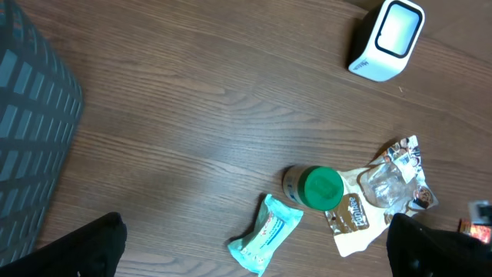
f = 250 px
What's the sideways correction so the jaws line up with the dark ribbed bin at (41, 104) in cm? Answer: Measured sideways from the fingers, the position of the dark ribbed bin is 21 centimetres to the left.
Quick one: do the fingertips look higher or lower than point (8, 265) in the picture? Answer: The fingertips are higher in the picture.
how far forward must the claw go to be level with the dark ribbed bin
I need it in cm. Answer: Along where the gripper points, the separation between its tips and the dark ribbed bin is 17 centimetres.
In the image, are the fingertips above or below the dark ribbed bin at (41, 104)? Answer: The fingertips appear below the dark ribbed bin at (41, 104) in the image.
